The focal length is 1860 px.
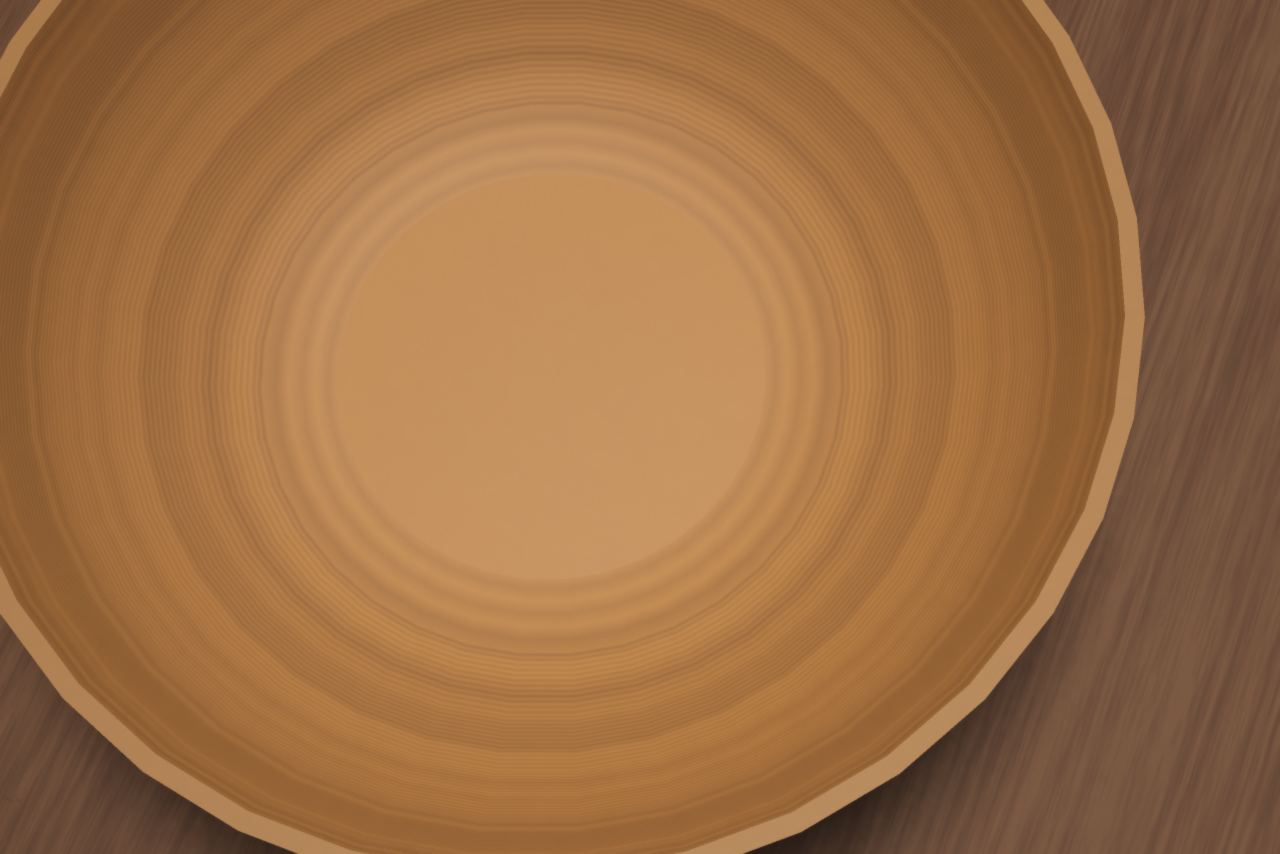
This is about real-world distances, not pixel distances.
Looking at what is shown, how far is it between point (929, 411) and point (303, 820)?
12.5 cm

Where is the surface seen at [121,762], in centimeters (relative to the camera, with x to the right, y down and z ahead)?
(-8.9, 5.8, 32.0)

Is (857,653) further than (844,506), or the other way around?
(844,506)

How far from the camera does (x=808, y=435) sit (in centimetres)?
32.9

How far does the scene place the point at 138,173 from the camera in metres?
0.324

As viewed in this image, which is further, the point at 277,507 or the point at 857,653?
the point at 277,507

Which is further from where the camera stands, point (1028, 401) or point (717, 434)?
point (717, 434)

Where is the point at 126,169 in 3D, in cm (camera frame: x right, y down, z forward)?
(-8.9, -4.5, 32.2)

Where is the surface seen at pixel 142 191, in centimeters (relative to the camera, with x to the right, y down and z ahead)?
(-8.7, -4.1, 32.5)

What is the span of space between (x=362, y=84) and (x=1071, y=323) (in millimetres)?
136

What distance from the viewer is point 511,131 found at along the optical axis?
0.348 metres

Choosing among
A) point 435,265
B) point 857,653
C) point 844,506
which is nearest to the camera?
point 857,653

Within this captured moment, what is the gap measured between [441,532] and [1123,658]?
12.0cm

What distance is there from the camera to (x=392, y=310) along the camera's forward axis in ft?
1.112

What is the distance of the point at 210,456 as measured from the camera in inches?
12.73

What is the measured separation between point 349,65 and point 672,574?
110 millimetres

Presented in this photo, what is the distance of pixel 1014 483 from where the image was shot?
0.979 feet

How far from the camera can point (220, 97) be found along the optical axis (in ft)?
1.089

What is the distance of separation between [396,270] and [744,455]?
2.86 inches

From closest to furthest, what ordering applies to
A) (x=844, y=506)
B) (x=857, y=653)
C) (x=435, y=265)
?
(x=857, y=653) < (x=844, y=506) < (x=435, y=265)

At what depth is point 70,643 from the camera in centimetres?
27.8

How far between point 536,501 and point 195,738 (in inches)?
2.99

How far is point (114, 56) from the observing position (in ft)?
1.038
